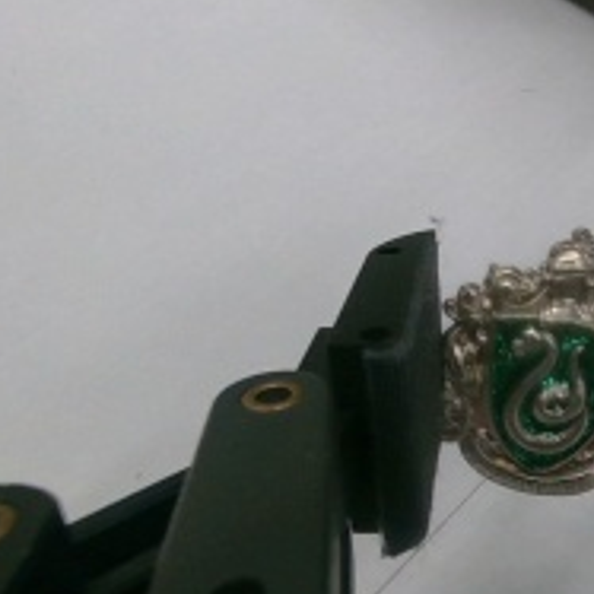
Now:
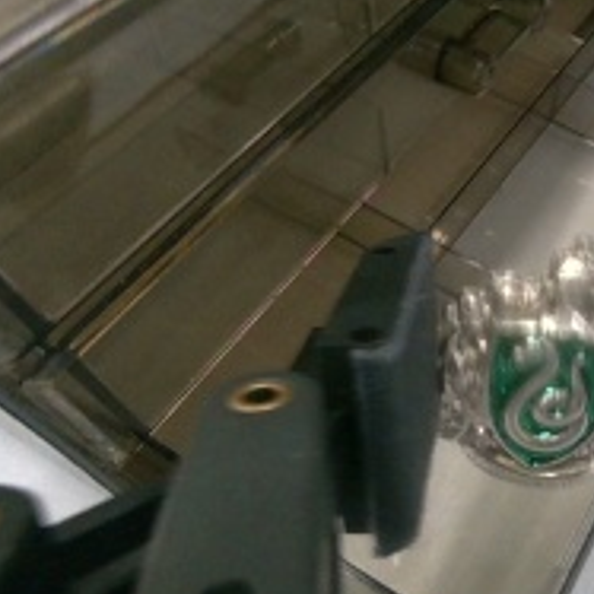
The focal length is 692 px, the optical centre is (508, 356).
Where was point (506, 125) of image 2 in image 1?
out of view
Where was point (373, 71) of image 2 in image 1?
out of view
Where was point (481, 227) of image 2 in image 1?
out of view
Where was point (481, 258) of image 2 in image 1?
out of view
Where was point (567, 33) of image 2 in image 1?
out of view
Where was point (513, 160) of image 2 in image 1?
out of view
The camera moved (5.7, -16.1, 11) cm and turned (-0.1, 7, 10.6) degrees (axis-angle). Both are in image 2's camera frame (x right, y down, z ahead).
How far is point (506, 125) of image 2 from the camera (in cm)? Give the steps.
In image 1: out of view, so can't triangulate
Depth ≈ 20.2 cm
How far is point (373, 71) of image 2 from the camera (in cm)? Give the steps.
In image 1: out of view, so can't triangulate
Depth ≈ 12.7 cm
